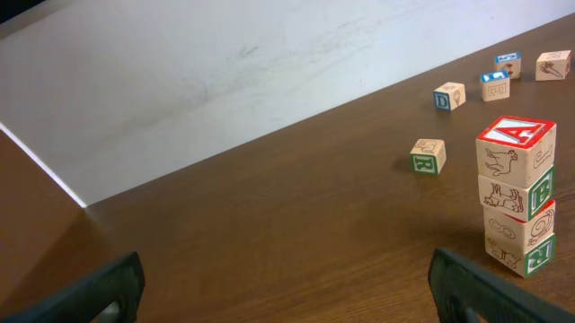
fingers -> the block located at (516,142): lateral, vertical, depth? Go 13.5 centimeters right, 0.8 centimeters up and 8.8 centimeters forward.
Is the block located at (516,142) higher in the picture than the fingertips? Yes.
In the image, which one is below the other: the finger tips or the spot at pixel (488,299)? The spot at pixel (488,299) appears below the finger tips in the image.
